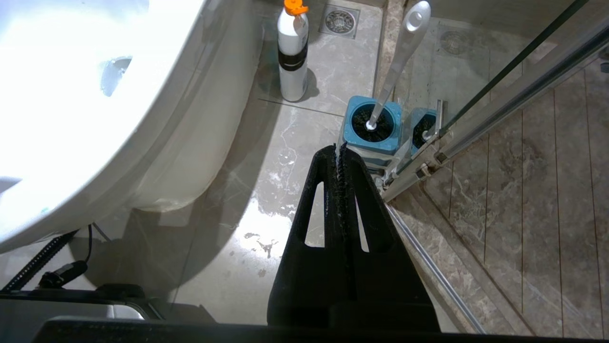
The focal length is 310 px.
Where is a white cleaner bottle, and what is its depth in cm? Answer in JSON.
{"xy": [293, 52], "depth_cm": 58.9}
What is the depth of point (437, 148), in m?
0.381
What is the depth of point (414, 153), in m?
0.455
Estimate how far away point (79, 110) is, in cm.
47.9
